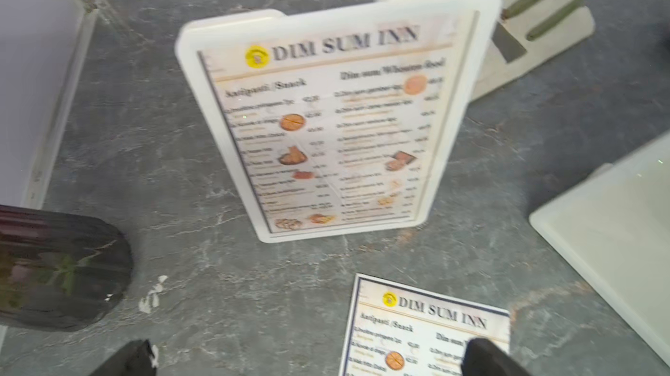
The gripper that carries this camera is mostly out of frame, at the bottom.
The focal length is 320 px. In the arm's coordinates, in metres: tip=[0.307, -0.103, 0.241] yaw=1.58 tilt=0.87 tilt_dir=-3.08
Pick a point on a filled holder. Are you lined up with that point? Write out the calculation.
Filled holder: pixel (333, 118)
Where the gripper would land if lowered straight down: (317, 333)
Error right in the image ~ 0.017 m
Error up in the image ~ 0.125 m
Image right, in the arm's axes = (cos(yaw), sin(yaw)) = (cos(1.58), sin(1.58)) = (-0.009, 1.000)
Image up, in the arm's axes = (-sin(yaw), cos(yaw)) = (-1.000, -0.009)
Move = error right * image right + error up * image up = 0.017 * (-0.009, 1.000) + 0.125 * (-1.000, -0.009) = (-0.125, 0.016) m
Goal = tip + move = (0.307, -0.103) + (-0.125, 0.016) = (0.182, -0.087) m
Length of the move = sqrt((-0.125)**2 + 0.016**2) = 0.126 m
Lined up (within 0.02 m)? 0.126 >= 0.02, so no
